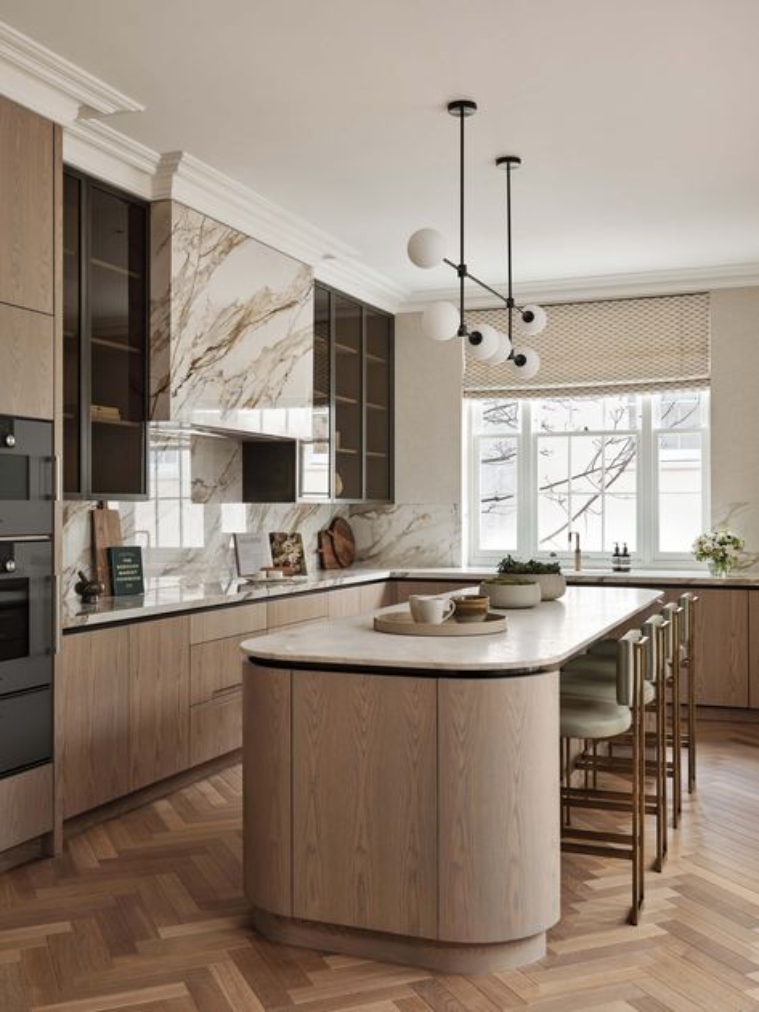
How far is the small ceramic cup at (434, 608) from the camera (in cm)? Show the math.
Endpoints: (409, 610), (453, 610)
True size ≈ 14.5 cm
Apparent size = 453 - 409 = 44 px
Focal length ≈ 1060 px
Distance = focal length · true size / apparent size = 1060 · 14.5 / 44 = 349.3 cm
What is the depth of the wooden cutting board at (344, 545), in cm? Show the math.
Endpoints: (339, 516), (347, 568)
True size ≈ 37.1 cm
Apparent size = √((347 - 339)² + (568 - 516)²) = 53 px
Distance = focal length · true size / apparent size = 1060 · 37.1 / 53 = 742.0 cm
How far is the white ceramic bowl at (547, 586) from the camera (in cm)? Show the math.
Endpoints: (528, 576), (564, 576)
True size ≈ 16.0 cm
Apparent size = 564 - 528 = 36 px
Distance = focal length · true size / apparent size = 1060 · 16.0 / 36 = 471.1 cm
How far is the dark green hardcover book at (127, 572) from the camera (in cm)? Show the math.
Endpoints: (125, 545), (125, 597)
True size ≈ 23.7 cm
Apparent size = 597 - 545 = 52 px
Distance = focal length · true size / apparent size = 1060 · 23.7 / 52 = 483.1 cm
